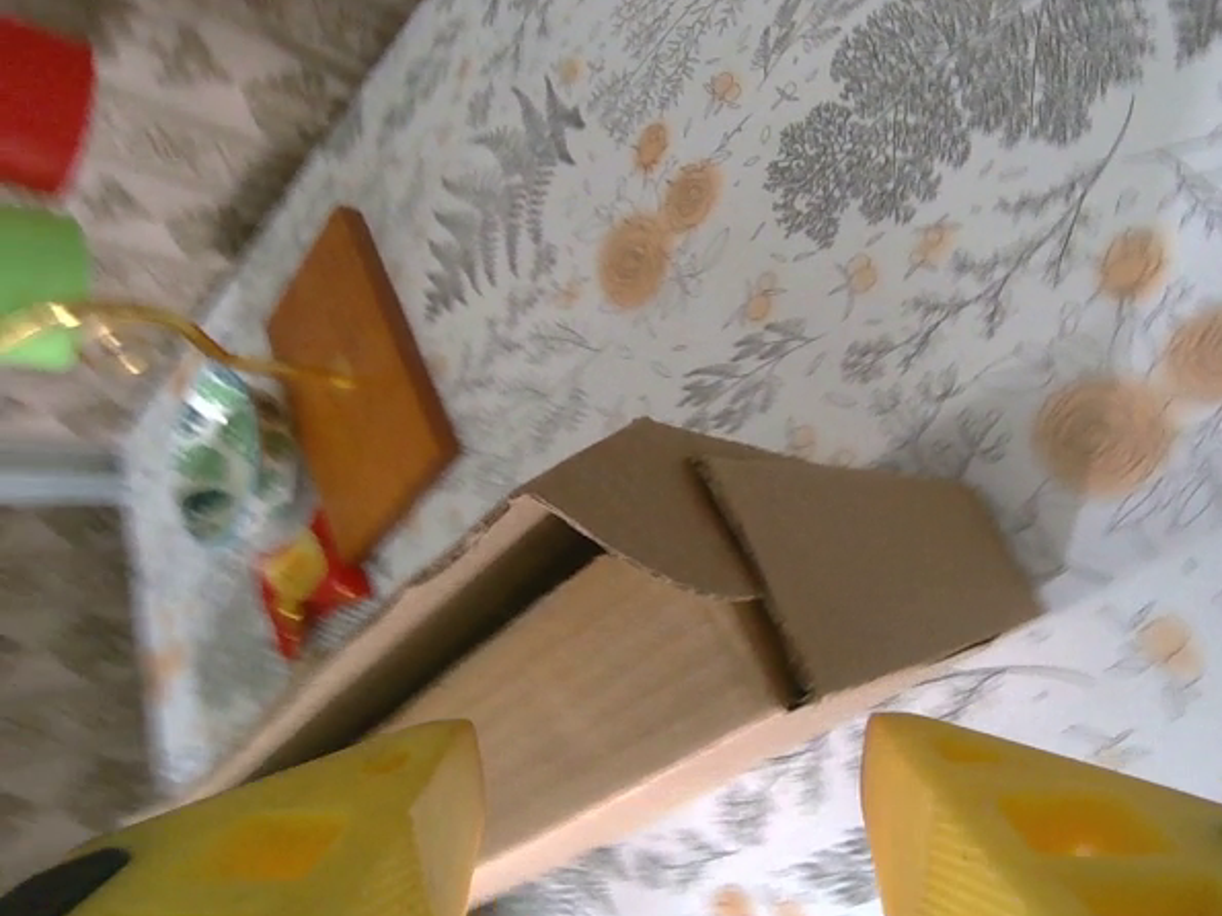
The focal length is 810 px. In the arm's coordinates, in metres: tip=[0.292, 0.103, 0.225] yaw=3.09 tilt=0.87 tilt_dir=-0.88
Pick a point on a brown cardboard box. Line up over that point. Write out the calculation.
Brown cardboard box: pixel (682, 602)
Where the gripper would land: (1078, 638)
Offset right in the picture ≈ -0.034 m
Offset up in the picture ≈ 0.016 m
Picture right, in the arm's axes = (cos(yaw), sin(yaw)) = (cos(3.09), sin(3.09)) = (-0.999, 0.052)
Picture up, in the arm's axes = (-sin(yaw), cos(yaw)) = (-0.052, -0.999)
Move = offset right × picture right + offset up × picture up = -0.034 × (-0.999, 0.052) + 0.016 × (-0.052, -0.999) = (0.033, -0.018) m
Target = tip + move = (0.292, 0.103) + (0.033, -0.018) = (0.325, 0.085) m
Distance to move = √(0.033² + (-0.018)²) = 0.038 m
Lined up before the move (within 0.02 m)? 0.038 ≥ 0.02, so no
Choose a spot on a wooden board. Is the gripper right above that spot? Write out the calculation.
Wooden board: pixel (376, 438)
Where the gripper would land: (1078, 638)
Offset right in the picture ≈ -0.369 m
Offset up in the picture ≈ 0.110 m
Picture right, in the arm's axes = (cos(yaw), sin(yaw)) = (cos(3.09), sin(3.09)) = (-0.999, 0.052)
Picture up, in the arm's axes = (-sin(yaw), cos(yaw)) = (-0.052, -0.999)
Move = offset right × picture right + offset up × picture up = -0.369 × (-0.999, 0.052) + 0.110 × (-0.052, -0.999) = (0.363, -0.129) m
Target = tip + move = (0.292, 0.103) + (0.363, -0.129) = (0.655, -0.026) m
Distance to move = √(0.363² + (-0.129)²) = 0.385 m
Lined up (within 0.02 m)? 0.385 ≥ 0.02, so no
